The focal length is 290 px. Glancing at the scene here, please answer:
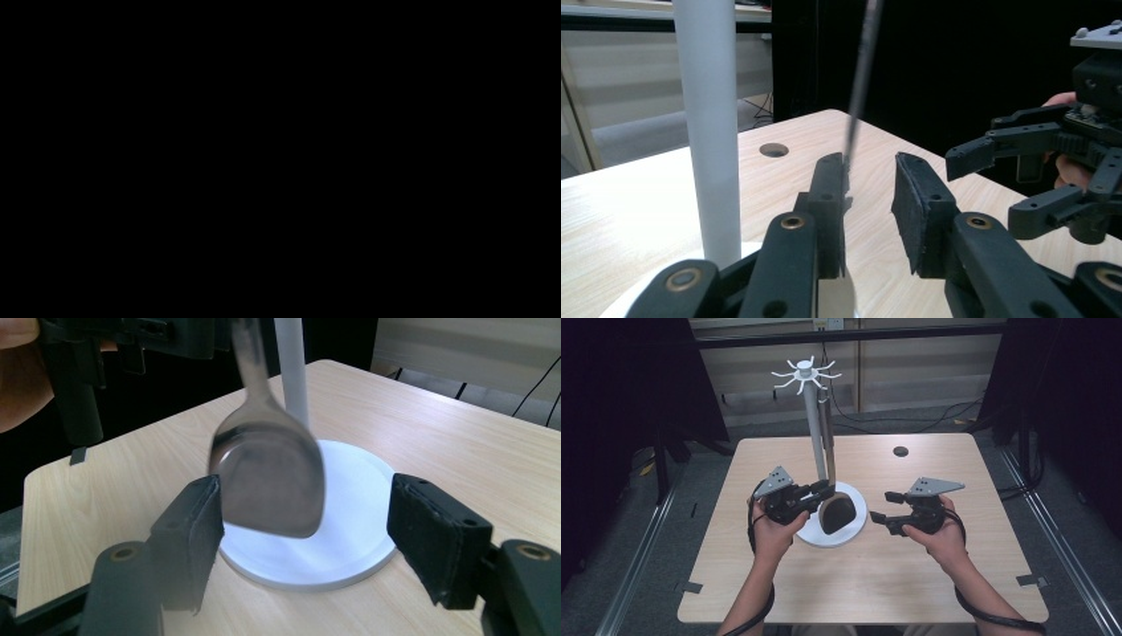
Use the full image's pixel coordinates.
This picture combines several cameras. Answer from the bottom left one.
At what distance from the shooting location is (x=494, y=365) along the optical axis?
4.236ft

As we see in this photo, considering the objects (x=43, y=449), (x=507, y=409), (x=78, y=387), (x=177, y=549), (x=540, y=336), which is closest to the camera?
(x=177, y=549)

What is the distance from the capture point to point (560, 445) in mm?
342

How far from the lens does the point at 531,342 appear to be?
1157 millimetres

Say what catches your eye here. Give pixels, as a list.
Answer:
- blade (271, 477)

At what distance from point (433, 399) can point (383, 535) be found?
0.307 metres

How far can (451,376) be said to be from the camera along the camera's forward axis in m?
1.464

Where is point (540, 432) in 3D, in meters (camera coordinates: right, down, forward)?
(0.335, -0.057, 0.367)

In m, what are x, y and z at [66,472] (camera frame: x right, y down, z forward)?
(-0.322, -0.006, 0.430)

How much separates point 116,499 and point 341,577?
29.5cm

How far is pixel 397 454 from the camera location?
36.6 cm

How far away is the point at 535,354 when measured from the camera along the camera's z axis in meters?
1.162

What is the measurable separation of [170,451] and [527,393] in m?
1.503

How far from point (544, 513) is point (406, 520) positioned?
0.934 ft

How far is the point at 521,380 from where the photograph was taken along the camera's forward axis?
1231 mm

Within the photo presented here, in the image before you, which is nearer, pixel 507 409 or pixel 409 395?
pixel 409 395

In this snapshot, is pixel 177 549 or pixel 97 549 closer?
pixel 177 549

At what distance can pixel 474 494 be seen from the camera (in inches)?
11.81
